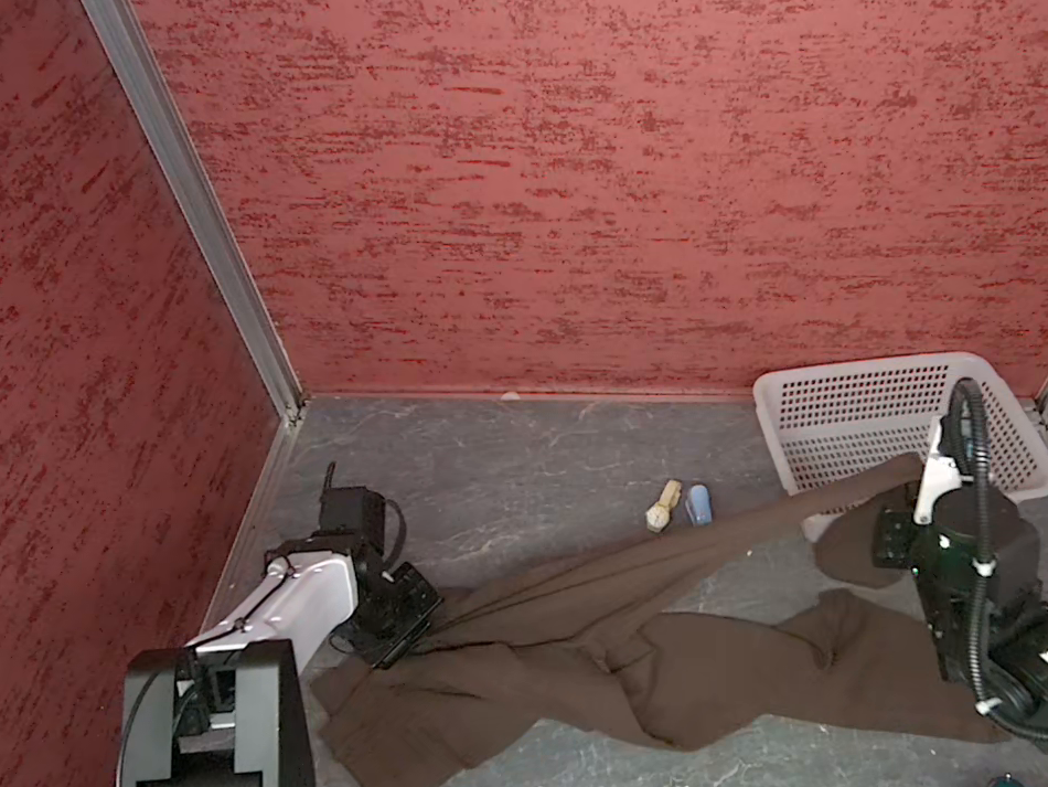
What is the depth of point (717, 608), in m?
1.016
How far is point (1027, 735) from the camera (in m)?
0.519
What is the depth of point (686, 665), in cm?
92.4
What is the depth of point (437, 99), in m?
0.903
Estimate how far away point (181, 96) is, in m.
0.912
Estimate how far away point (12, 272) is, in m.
0.721
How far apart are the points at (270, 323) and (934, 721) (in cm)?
104.0
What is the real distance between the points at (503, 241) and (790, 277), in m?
0.389
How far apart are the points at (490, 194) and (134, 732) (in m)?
0.740
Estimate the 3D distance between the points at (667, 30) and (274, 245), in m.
0.584
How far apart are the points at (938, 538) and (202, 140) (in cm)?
94.1
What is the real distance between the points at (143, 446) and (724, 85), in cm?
77.3
